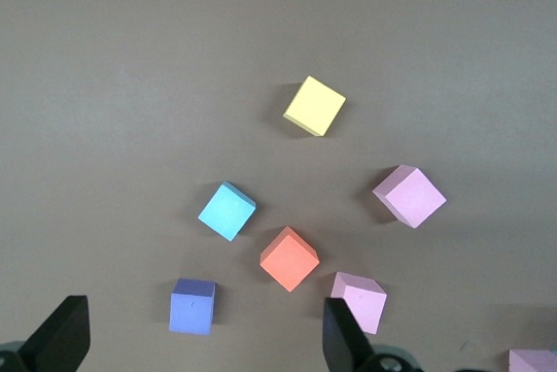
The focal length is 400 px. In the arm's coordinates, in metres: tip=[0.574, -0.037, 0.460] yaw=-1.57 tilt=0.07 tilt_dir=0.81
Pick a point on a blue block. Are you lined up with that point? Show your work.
Blue block: pixel (229, 210)
Going straight down, the gripper lands at: (238, 201)
Offset right in the image ≈ -0.014 m
Offset up in the image ≈ -0.013 m
Image right, in the arm's axes = (cos(yaw), sin(yaw)) = (cos(-1.57), sin(-1.57)) = (0.001, -1.000)
Image up, in the arm's axes = (-sin(yaw), cos(yaw)) = (1.000, 0.001)
Move = offset right × image right + offset up × image up = -0.014 × (0.001, -1.000) + (-0.013) × (1.000, 0.001) = (-0.013, 0.014) m
Goal = tip + move = (0.574, -0.037) + (-0.013, 0.014) = (0.561, -0.023) m
Distance to move = √((-0.013)² + 0.014²) = 0.019 m
Lined up (within 0.02 m)? 0.019 < 0.02, so yes
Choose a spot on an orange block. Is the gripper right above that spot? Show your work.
Orange block: pixel (287, 260)
Going straight down, the gripper lands at: (238, 201)
Offset right in the image ≈ 0.069 m
Offset up in the image ≈ -0.085 m
Image right, in the arm's axes = (cos(yaw), sin(yaw)) = (cos(-1.57), sin(-1.57)) = (0.001, -1.000)
Image up, in the arm's axes = (-sin(yaw), cos(yaw)) = (1.000, 0.001)
Move = offset right × image right + offset up × image up = 0.069 × (0.001, -1.000) + (-0.085) × (1.000, 0.001) = (-0.085, -0.069) m
Goal = tip + move = (0.574, -0.037) + (-0.085, -0.069) = (0.489, -0.106) m
Distance to move = √((-0.085)² + (-0.069)²) = 0.109 m
Lined up (within 0.02 m)? 0.109 ≥ 0.02, so no
